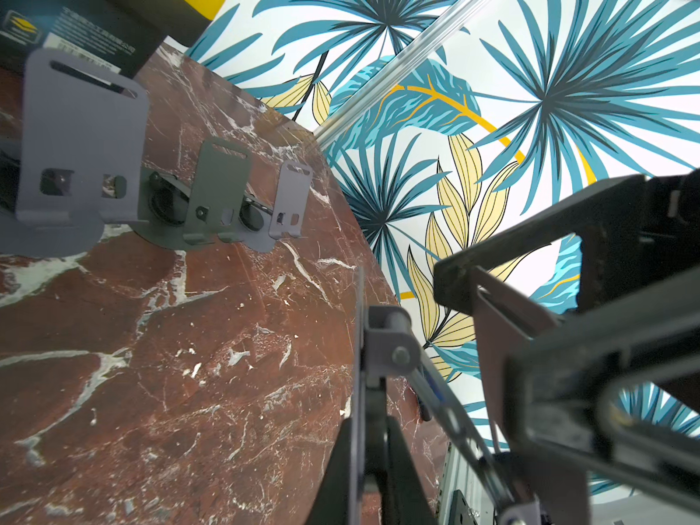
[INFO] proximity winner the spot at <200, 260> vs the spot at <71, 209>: spot at <71, 209>
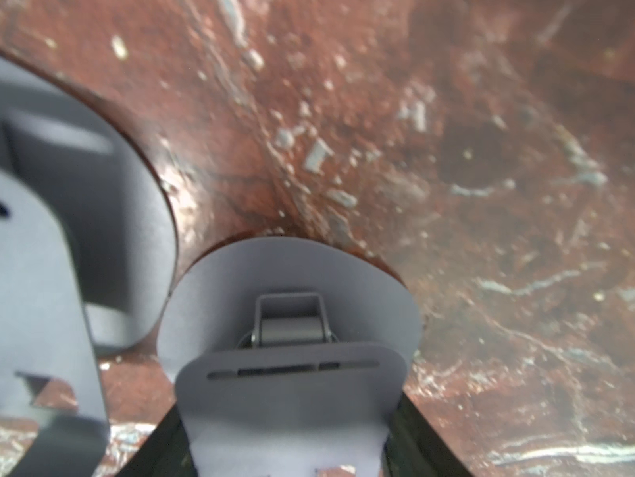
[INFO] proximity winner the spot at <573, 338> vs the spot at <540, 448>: spot at <573, 338>
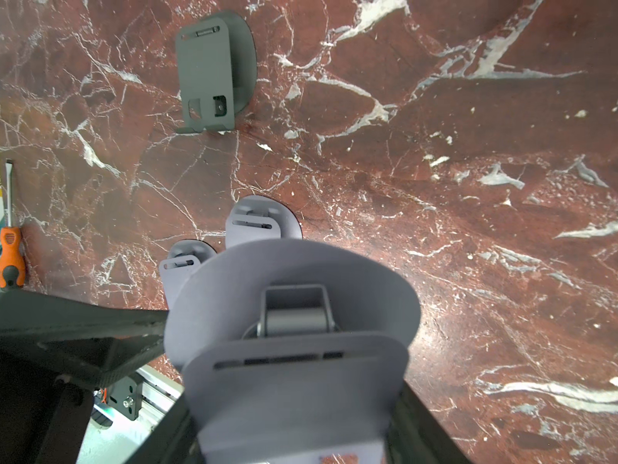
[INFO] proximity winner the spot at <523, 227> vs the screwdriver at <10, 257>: spot at <523, 227>
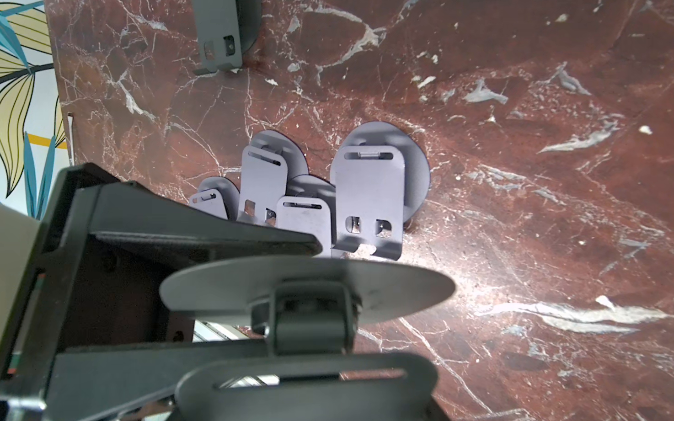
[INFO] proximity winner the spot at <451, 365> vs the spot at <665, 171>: spot at <665, 171>
